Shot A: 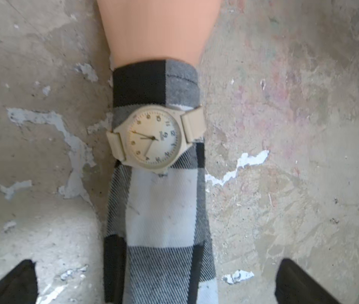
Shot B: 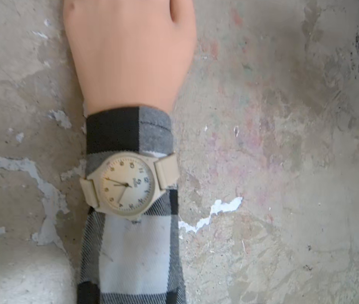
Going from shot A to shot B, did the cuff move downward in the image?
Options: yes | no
yes

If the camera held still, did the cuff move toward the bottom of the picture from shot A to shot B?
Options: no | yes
yes

